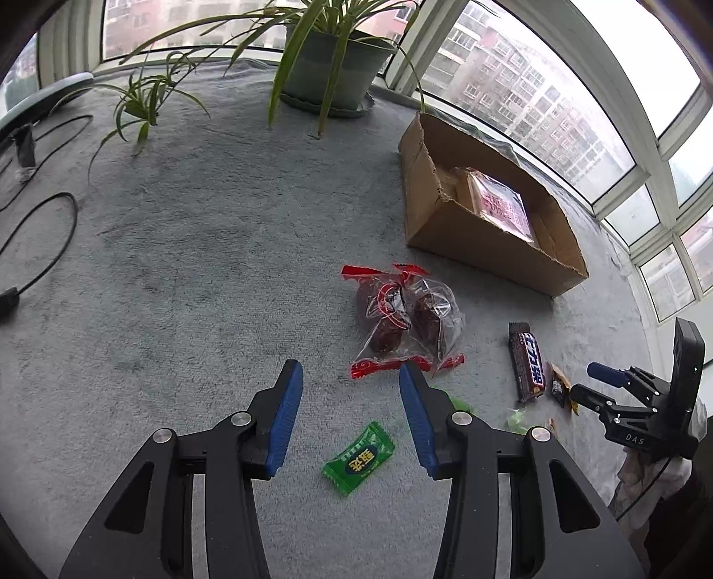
Which would the camera see as farther away: the spot at 390,187 or the spot at 373,492?
the spot at 390,187
What distance separates the spot at 161,350 from the camera?
13.4 centimetres
Is the distance from the camera to the spot at 411,347 greater than the distance to the spot at 539,324? Answer yes or no.
no
How far into the scene is the spot at 264,356, counting from the camera?
15.7 centimetres
Guess how far the spot at 456,444 is from the lens.
6.6 centimetres
Please compute the straight-line distance between the spot at 456,444 and the spot at 390,187.
25.7 centimetres
